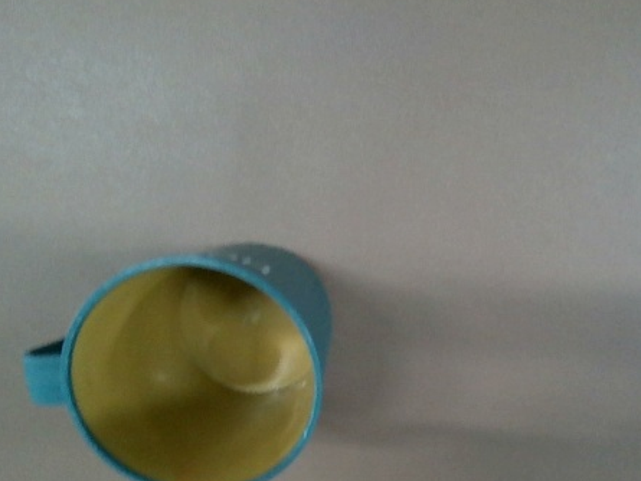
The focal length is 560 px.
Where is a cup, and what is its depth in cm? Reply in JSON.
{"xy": [186, 369], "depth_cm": 26.2}
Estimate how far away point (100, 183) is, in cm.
25.8
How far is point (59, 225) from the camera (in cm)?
26.2
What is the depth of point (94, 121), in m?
0.253
